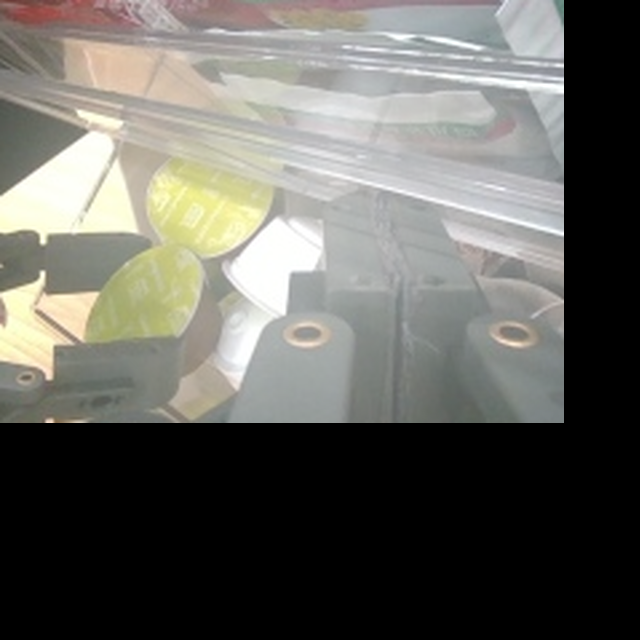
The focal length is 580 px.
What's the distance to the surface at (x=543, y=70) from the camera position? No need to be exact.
About 69 mm.
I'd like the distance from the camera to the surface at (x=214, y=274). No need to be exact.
About 225 mm.
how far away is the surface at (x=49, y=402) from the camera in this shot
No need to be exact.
About 167 mm.
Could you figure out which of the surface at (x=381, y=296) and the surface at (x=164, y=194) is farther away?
The surface at (x=164, y=194).
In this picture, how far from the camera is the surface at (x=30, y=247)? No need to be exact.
About 228 mm.
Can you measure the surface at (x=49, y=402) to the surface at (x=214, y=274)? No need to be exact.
About 76 mm.
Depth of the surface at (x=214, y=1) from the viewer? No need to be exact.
About 134 mm.
